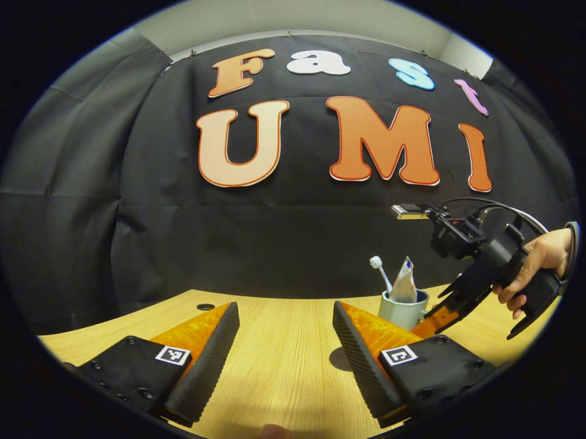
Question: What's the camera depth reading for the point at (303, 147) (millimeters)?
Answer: 540 mm, roughly.

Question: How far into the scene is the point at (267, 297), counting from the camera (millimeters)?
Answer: Looks like 611 mm.

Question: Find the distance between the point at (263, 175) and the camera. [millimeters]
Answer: About 549 mm from the camera.

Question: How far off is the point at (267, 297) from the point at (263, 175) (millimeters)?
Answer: Close to 449 mm.

